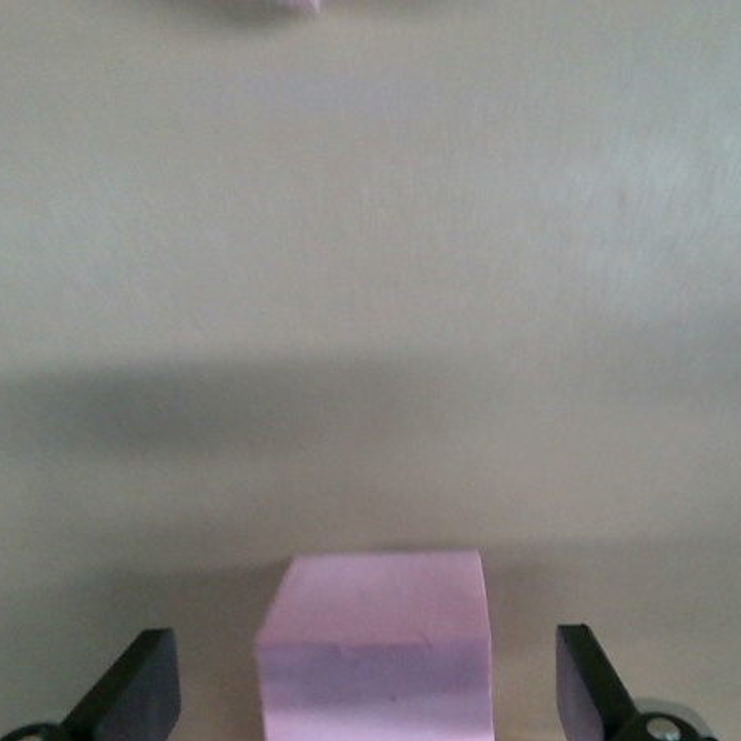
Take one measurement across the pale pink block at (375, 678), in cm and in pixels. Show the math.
Real span: about 5.8 cm
Endpoints: (262, 684), (489, 673)
Apparent span = sqrt((489 - 262)^2 + (684 - 673)^2) = 227 px
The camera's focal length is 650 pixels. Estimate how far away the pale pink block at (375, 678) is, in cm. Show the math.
Distance = focal length * real span / apparent span = 650 * 5.8 / 227 = 16.6 cm
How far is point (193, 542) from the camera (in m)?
0.216
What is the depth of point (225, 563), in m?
0.217
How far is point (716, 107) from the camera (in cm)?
19.4
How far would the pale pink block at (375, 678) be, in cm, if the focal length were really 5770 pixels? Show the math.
Distance = focal length * real span / apparent span = 5770 * 5.8 / 227 = 147.4 cm
